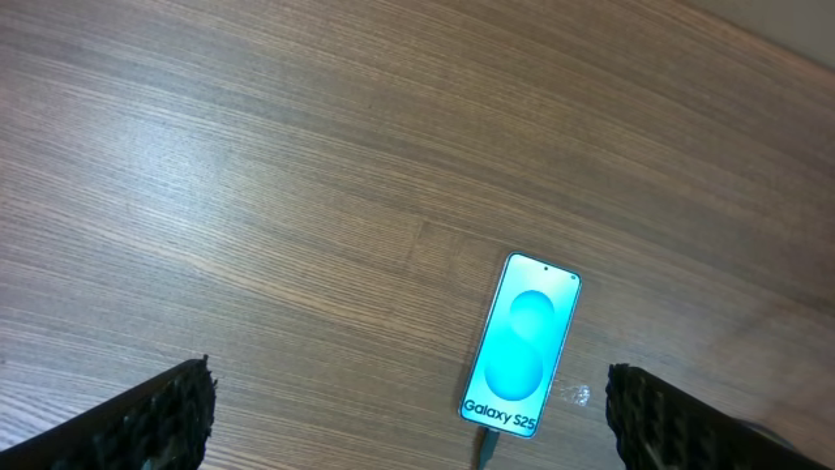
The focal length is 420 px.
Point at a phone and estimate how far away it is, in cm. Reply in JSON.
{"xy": [538, 291], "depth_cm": 36.2}
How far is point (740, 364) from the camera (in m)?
0.397
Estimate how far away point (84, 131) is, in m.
0.325
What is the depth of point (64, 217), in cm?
32.0
